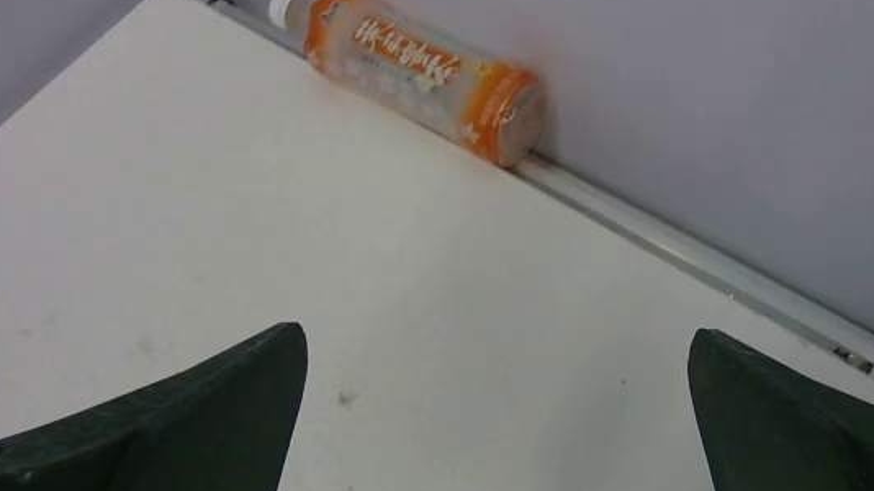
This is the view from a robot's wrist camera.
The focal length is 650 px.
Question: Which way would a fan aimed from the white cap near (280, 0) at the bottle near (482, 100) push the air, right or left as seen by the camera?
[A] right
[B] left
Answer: [A]

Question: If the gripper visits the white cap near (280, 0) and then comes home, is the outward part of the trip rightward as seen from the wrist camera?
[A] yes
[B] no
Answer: [B]

